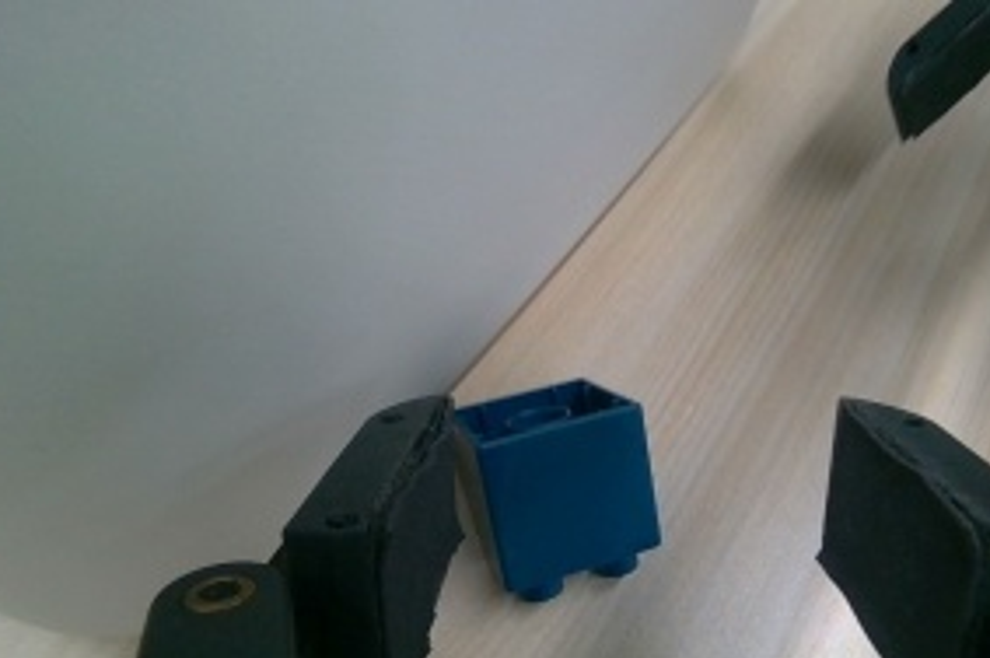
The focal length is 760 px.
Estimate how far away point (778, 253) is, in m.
0.206
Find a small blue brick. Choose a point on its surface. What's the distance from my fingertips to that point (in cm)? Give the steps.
Where the fingertips would meet: at (645, 470), depth ≈ 11.4 cm
Small blue brick: at (561, 488), depth ≈ 13.6 cm
Ahead = object depth − fingertip depth = 13.6 − 11.4 = 2.2 cm
Right of the fingertips ≈ -1.3 cm
Down from the fingertips ≈ 0.5 cm
Total distance = √(ahead² + right² + down²) = √(2.2² + (-1.3)² + 0.5²) = 2.6 cm
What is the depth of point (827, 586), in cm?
16.1
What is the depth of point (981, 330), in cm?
20.2
